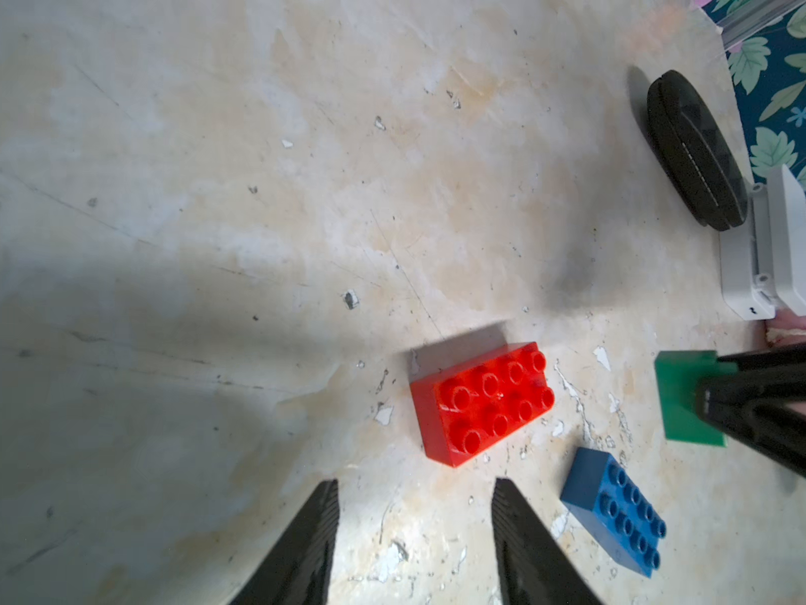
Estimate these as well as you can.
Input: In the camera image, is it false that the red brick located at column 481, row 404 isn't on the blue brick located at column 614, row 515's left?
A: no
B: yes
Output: B
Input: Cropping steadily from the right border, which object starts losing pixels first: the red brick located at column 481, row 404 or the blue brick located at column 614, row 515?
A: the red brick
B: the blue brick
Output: B
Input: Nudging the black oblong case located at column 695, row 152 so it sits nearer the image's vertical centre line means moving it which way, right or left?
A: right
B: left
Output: B
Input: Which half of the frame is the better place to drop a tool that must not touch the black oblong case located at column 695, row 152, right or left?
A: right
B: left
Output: B
